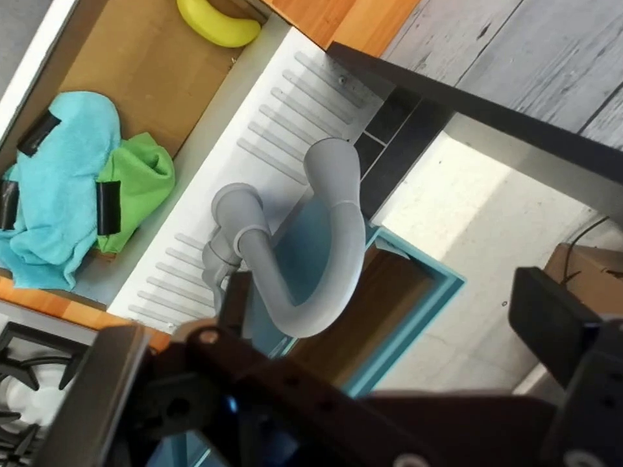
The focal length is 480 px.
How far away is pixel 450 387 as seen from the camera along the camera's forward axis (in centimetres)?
160.4

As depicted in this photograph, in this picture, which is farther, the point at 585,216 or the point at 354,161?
the point at 585,216

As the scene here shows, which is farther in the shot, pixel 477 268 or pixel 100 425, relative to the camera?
pixel 477 268

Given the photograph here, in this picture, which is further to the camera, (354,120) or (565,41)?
(354,120)

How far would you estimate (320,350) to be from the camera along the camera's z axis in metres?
0.430

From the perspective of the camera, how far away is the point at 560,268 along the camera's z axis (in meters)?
1.442

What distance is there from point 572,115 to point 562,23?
71 mm

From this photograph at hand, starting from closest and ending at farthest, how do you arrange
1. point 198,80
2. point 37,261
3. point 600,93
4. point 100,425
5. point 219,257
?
point 100,425
point 600,93
point 219,257
point 37,261
point 198,80

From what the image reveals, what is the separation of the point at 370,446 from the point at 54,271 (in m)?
0.461

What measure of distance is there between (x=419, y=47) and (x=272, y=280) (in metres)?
0.225

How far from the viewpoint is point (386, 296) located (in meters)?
0.392

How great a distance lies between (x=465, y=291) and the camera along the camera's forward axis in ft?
4.680

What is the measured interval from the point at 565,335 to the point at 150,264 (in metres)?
0.398

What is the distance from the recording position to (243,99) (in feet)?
1.361

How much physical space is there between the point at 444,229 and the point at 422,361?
472 millimetres

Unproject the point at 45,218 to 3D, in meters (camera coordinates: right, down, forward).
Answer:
(-0.256, -0.014, 0.455)

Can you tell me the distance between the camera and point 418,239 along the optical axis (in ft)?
4.188

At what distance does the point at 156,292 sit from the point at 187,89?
0.686 ft

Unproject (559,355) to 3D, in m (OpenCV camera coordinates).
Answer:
(0.069, 0.034, 0.134)

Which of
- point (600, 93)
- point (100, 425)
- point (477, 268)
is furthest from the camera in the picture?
point (477, 268)

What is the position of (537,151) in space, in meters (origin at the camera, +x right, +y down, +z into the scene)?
(0.103, -0.038, 0.220)

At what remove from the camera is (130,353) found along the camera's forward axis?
0.104 m

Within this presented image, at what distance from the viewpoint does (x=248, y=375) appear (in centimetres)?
9.3
